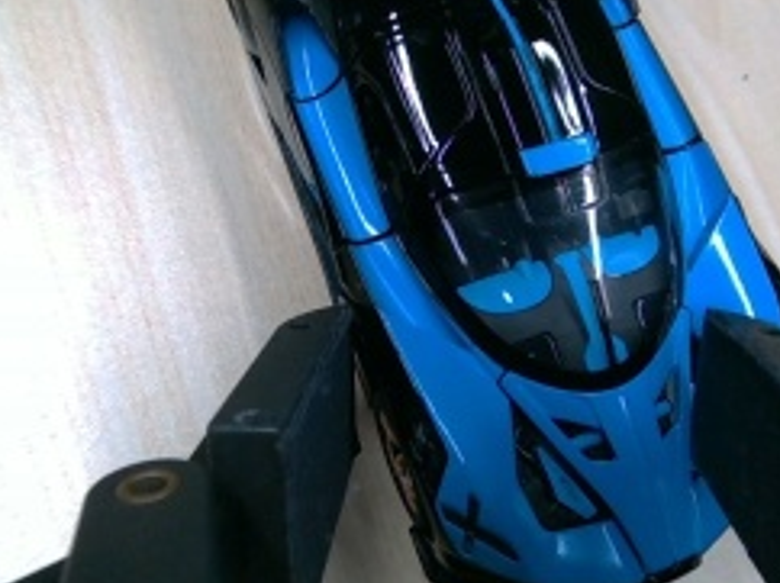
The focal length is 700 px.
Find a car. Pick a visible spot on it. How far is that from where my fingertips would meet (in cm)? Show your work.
Where the fingertips would meet: pixel (512, 347), depth ≈ 11.2 cm
Car: pixel (536, 243), depth ≈ 8.6 cm
Forward = object depth − fingertip depth = 8.6 − 11.2 = -2.6 cm
Right of the fingertips ≈ 0.1 cm
Down from the fingertips ≈ -1.4 cm
Total distance = √(forward² + right² + down²) = √((-2.6)² + 0.1² + (-1.4)²) = 3.0 cm
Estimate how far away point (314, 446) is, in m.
0.072
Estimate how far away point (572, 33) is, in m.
0.089
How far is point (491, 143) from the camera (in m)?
0.086
